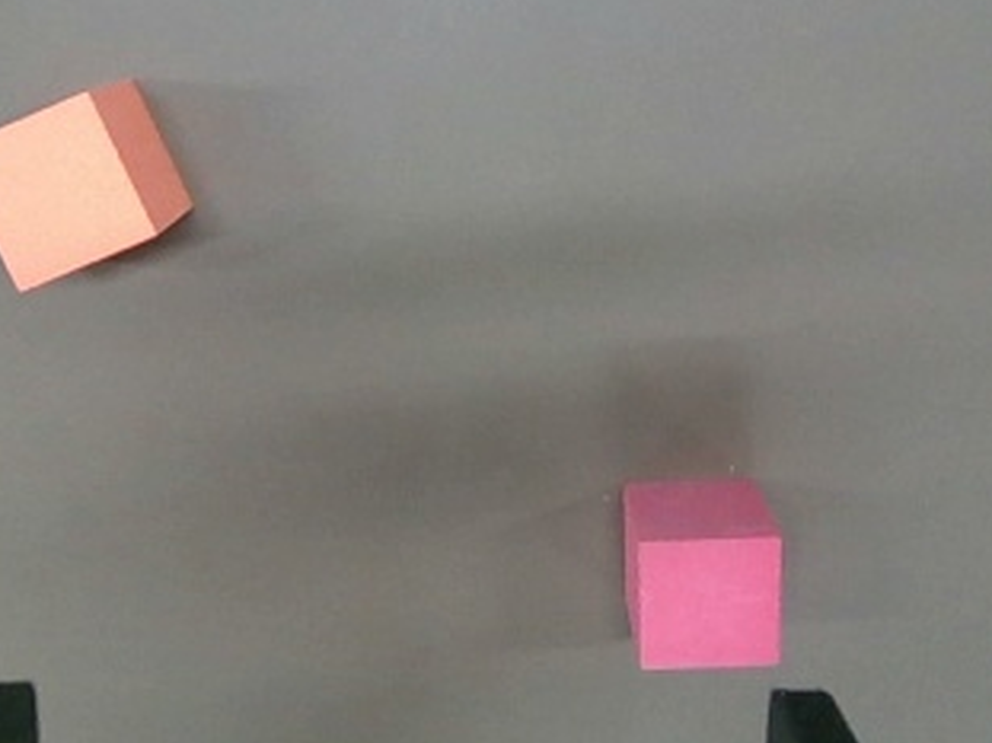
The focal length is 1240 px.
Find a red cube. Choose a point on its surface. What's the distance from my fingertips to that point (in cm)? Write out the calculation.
Where the fingertips would meet: pixel (407, 717), depth ≈ 16.4 cm
Red cube: pixel (703, 575), depth ≈ 50.2 cm
Forward = object depth - fingertip depth = 50.2 - 16.4 = 33.8 cm
Right of the fingertips ≈ 9.9 cm
Down from the fingertips ≈ 7.0 cm
Distance = √(forward² + right² + down²) = √(33.8² + 9.9² + 7.0²) = 35.9 cm
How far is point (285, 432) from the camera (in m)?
0.552
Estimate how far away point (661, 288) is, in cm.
53.6
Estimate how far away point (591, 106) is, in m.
0.518
